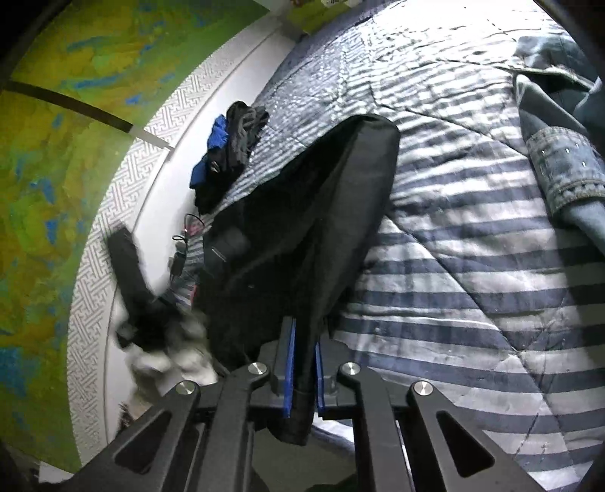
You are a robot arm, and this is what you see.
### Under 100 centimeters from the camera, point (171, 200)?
yes

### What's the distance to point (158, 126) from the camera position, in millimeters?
632 millimeters

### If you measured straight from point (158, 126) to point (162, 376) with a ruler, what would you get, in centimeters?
86.7 centimeters

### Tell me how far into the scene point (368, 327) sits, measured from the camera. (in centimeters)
13.0 centimeters

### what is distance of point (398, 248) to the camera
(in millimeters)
132 millimeters

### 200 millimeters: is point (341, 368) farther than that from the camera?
no

